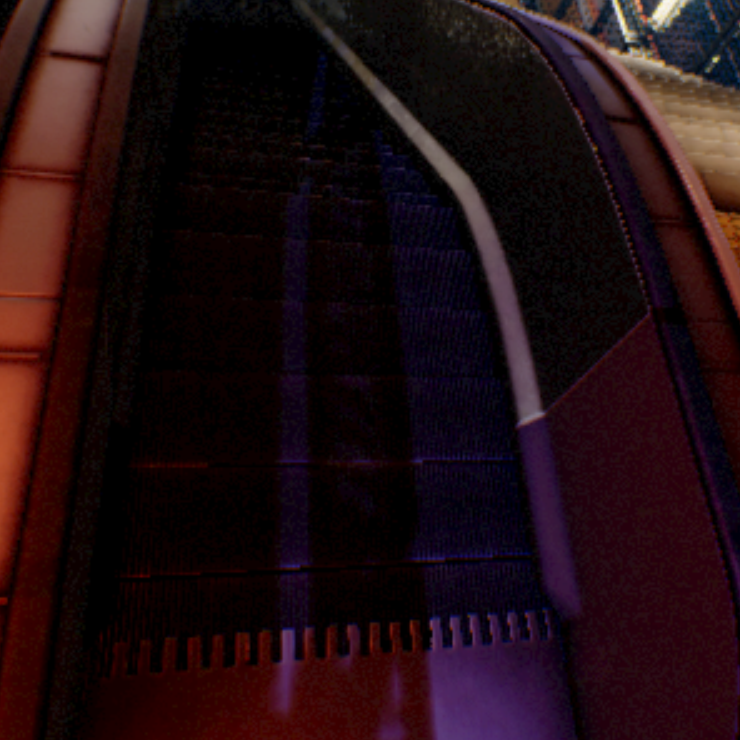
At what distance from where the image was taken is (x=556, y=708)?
2865 mm

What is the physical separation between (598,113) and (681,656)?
5.85 feet

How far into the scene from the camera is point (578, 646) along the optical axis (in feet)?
9.45

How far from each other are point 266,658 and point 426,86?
340cm

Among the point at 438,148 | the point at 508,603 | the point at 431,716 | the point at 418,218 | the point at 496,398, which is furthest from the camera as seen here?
the point at 438,148

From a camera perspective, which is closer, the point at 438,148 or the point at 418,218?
the point at 418,218

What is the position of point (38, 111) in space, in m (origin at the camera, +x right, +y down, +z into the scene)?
(-0.97, -0.78, 2.35)

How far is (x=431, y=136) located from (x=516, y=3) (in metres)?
11.2

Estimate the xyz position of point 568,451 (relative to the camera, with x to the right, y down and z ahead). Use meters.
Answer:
(0.73, 0.27, 2.94)

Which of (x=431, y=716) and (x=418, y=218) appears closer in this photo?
(x=431, y=716)

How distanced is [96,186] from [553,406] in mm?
1795

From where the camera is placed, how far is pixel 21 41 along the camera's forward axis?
2.41 meters

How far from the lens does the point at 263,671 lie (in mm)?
2726

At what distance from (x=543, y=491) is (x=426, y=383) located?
61 cm

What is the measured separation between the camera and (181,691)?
265cm

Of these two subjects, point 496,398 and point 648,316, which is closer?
point 648,316

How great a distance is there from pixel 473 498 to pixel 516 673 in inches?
23.0

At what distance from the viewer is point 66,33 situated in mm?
2606

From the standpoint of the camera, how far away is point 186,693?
2.65 m

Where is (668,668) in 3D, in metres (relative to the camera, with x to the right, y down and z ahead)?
(0.85, 0.80, 2.37)

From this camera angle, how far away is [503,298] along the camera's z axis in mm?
3439

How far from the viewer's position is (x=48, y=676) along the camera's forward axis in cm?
174

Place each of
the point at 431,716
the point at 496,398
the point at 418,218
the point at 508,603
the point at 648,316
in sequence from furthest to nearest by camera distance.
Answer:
the point at 418,218
the point at 496,398
the point at 508,603
the point at 431,716
the point at 648,316
